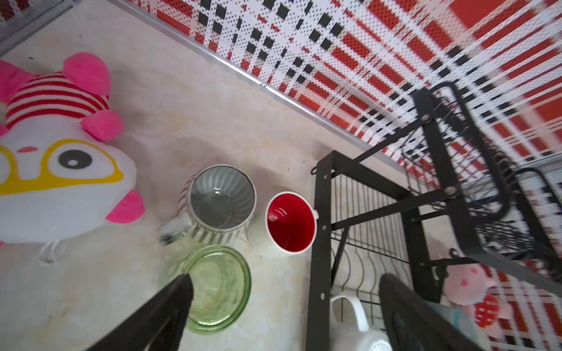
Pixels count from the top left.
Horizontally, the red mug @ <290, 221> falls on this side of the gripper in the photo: right
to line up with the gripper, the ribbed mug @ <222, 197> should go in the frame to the right.
